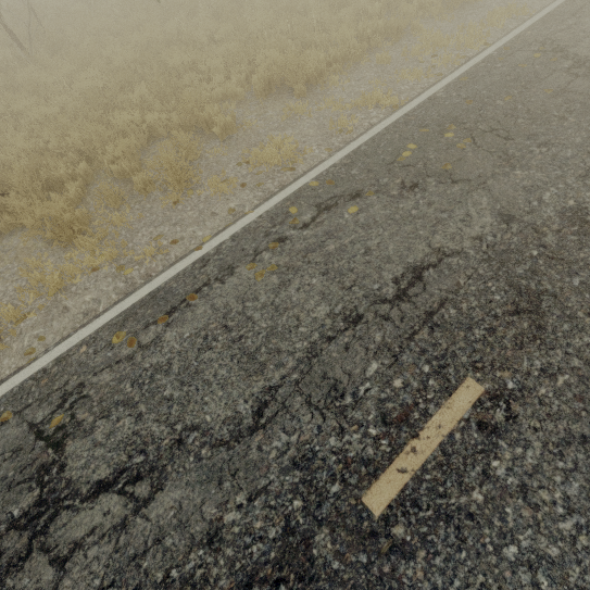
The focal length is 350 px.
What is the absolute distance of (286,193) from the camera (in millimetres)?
5343

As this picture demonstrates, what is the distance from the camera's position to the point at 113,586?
278 centimetres

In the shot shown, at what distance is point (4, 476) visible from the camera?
3459 millimetres

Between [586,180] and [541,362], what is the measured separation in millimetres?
2839

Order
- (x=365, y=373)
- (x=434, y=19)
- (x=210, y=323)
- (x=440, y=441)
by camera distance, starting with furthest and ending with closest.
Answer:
(x=434, y=19) → (x=210, y=323) → (x=365, y=373) → (x=440, y=441)

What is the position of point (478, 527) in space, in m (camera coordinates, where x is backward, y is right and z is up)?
(-2.64, 1.42, -1.79)

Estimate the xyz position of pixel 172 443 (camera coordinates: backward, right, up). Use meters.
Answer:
(-3.36, -1.18, -1.43)

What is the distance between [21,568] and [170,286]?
301 cm

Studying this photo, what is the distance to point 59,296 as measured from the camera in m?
5.03

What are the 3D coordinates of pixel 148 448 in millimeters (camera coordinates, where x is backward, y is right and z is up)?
(-3378, -1417, -1482)

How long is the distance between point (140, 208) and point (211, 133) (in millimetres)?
2236

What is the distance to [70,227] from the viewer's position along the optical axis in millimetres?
5387

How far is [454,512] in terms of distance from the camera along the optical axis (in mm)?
2719

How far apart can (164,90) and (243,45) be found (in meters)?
2.60

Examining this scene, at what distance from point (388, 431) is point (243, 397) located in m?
1.43

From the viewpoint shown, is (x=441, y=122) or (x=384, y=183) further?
(x=441, y=122)

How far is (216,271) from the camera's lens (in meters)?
4.62

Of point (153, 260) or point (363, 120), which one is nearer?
point (153, 260)

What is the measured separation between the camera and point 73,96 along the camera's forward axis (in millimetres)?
8389

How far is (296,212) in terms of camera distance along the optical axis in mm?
5018

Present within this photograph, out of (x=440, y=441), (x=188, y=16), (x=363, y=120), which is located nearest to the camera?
(x=440, y=441)

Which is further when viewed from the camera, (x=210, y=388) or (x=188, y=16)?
(x=188, y=16)

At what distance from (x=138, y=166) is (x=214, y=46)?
4.72 meters
